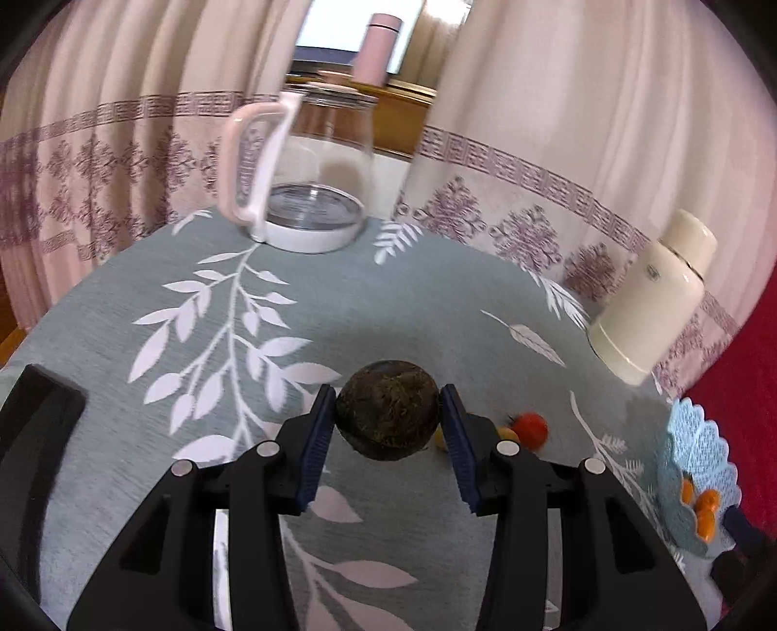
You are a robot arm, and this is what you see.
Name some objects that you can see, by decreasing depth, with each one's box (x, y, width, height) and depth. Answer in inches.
- glass electric kettle: [218, 83, 159, 170]; 12.2 in
- orange fruit: [512, 412, 37, 39]; 7.3 in

